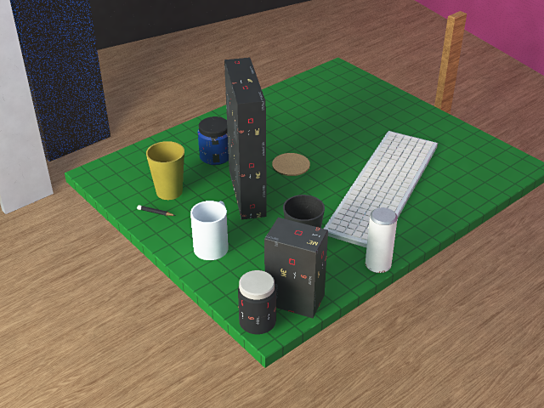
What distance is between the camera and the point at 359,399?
2303 millimetres

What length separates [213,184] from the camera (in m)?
1.780

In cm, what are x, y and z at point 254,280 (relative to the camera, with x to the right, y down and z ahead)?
(-3.1, 13.9, 137.2)

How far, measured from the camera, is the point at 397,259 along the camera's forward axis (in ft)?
5.165

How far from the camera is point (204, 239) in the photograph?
1.539 meters

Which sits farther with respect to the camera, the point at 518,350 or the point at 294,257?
the point at 518,350

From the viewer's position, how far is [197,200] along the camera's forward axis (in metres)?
1.732

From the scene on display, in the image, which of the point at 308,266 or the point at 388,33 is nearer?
the point at 308,266

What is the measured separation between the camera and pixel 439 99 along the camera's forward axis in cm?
324.1

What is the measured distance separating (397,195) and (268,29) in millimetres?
2776

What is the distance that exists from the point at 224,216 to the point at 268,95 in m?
0.660

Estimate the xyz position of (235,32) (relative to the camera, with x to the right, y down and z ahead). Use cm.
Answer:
(-20.2, -95.9, 426.8)

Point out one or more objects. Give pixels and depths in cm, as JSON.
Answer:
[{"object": "can", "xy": [381, 240], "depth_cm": 148.3}, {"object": "cup", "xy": [167, 172], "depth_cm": 167.3}]

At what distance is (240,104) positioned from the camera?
1.495 m

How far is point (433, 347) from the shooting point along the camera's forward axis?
2463 mm

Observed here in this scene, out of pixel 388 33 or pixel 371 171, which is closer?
pixel 371 171

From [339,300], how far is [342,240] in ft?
0.577

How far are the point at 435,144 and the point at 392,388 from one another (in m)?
0.844
